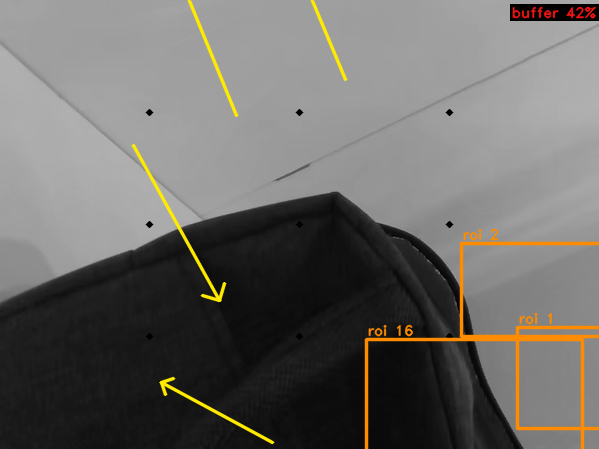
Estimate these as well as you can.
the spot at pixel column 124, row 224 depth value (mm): 467
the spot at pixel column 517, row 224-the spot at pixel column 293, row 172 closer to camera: spot at pixel column 293, row 172
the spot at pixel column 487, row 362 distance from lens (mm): 1632
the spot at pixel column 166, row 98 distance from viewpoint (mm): 482
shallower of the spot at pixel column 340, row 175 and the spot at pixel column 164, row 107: spot at pixel column 164, row 107
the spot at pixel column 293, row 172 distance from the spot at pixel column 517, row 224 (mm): 692
